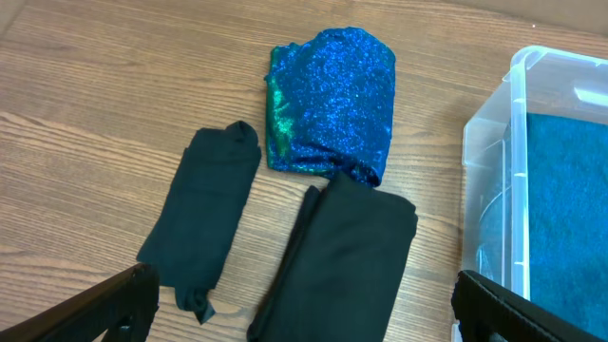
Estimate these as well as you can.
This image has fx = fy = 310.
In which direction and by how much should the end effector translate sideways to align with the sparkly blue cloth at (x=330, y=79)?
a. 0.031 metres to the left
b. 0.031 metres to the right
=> b
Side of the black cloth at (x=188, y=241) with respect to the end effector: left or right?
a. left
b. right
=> a
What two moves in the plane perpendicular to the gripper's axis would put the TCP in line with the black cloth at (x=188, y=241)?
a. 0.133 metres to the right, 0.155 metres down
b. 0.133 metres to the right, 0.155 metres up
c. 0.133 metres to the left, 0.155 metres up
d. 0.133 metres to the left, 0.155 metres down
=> d
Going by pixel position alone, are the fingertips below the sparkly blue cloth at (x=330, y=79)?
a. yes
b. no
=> a
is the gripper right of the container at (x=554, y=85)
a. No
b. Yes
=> a
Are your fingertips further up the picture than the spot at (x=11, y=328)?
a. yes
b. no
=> a
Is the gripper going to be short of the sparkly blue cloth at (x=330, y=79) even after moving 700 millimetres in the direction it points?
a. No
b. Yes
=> a
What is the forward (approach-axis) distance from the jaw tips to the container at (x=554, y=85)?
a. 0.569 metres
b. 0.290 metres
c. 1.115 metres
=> b
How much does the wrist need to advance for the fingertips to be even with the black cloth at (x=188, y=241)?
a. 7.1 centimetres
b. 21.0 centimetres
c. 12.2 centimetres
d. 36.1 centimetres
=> b
